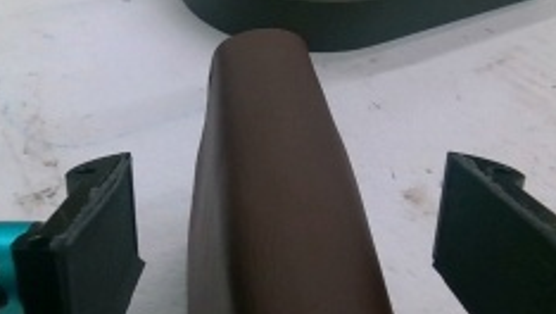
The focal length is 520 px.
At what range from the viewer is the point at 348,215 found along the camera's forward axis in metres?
0.10

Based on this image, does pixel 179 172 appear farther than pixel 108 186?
Yes

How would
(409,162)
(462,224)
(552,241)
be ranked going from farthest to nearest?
1. (409,162)
2. (462,224)
3. (552,241)

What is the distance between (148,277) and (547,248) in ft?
0.42

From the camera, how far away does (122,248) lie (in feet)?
0.31

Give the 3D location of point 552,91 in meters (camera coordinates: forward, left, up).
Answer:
(0.288, -0.146, 0.035)

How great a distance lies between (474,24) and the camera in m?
0.33

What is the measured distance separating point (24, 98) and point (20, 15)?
0.08m

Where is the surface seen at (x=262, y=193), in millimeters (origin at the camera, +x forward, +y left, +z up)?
(109, 3, -8)

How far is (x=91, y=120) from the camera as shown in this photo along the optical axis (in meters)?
0.23

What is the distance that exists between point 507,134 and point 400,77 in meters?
0.06

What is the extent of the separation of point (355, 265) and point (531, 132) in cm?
19.7

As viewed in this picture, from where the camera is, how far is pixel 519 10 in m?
0.35

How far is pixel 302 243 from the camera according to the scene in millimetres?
99

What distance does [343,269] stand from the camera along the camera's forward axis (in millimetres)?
96

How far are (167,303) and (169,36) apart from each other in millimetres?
165

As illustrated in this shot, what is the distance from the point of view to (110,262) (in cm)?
8.8

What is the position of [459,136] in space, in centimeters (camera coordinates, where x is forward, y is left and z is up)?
(25.0, -8.5, 0.9)

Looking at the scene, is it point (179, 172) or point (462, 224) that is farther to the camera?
point (179, 172)

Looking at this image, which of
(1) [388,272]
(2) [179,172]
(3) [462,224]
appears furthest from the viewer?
(2) [179,172]

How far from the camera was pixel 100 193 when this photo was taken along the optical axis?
8.7 centimetres

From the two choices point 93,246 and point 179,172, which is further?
point 179,172
